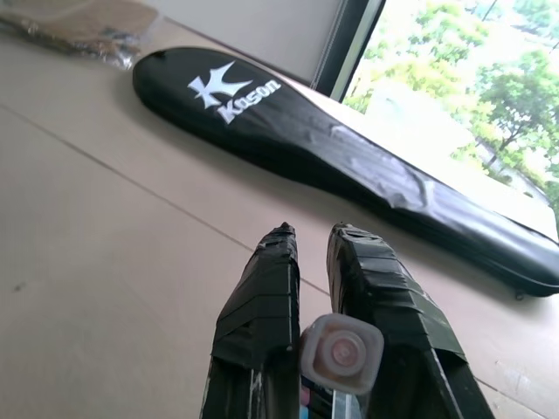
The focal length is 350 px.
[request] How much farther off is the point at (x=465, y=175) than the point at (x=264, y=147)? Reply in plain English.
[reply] About 6.7 centimeters.
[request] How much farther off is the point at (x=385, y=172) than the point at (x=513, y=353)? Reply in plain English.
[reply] About 7.9 centimeters.
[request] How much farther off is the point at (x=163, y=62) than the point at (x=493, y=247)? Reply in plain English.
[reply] About 9.8 centimeters.
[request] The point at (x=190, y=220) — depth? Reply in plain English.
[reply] Roughly 35.8 centimeters.
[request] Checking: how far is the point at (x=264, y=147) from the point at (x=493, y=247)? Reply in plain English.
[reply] Just about 28.3 centimeters.
